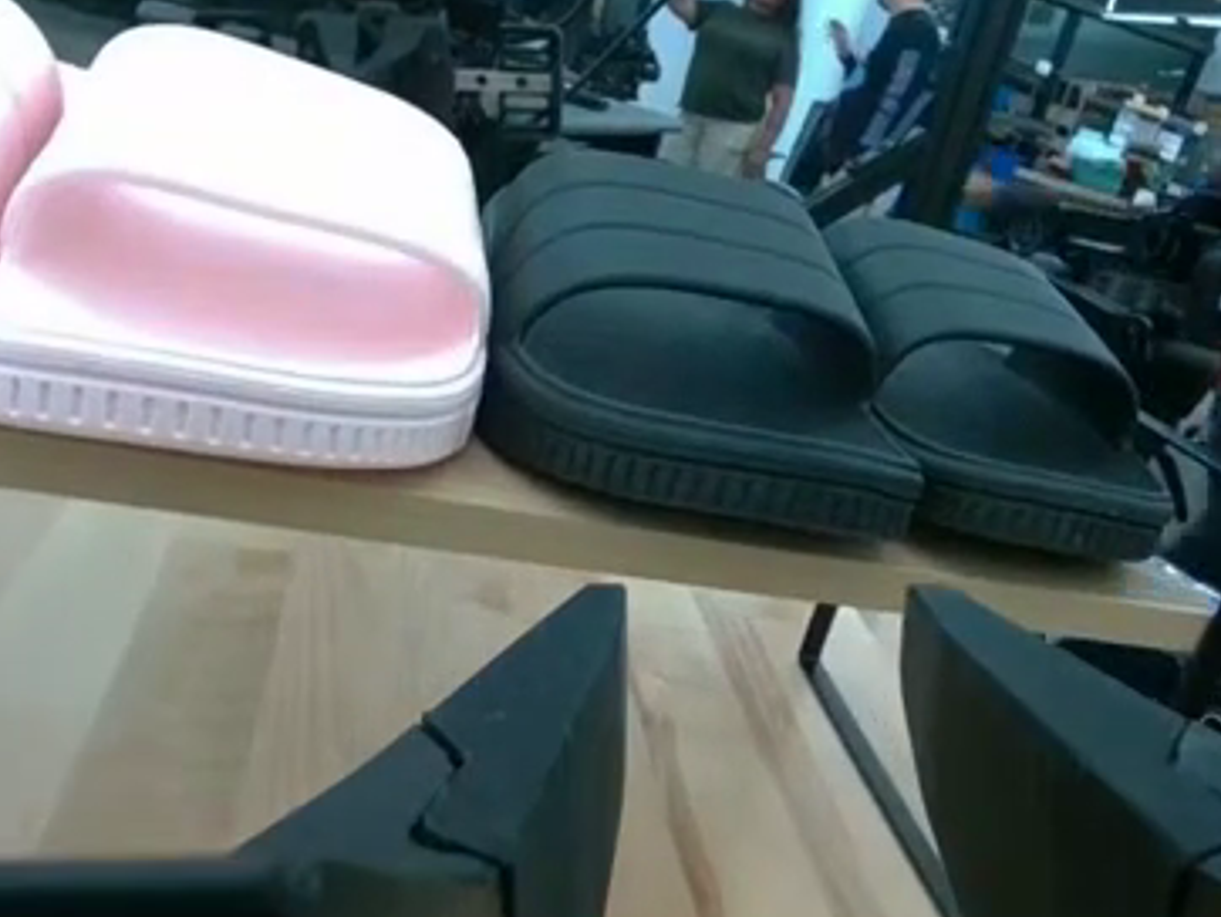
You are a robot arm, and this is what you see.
the pink slide located at x=231, y=308 measured width	9.6 cm
farther of the ribbed black slide strap located at x=942, y=288 and the pink slide located at x=231, y=308	The ribbed black slide strap
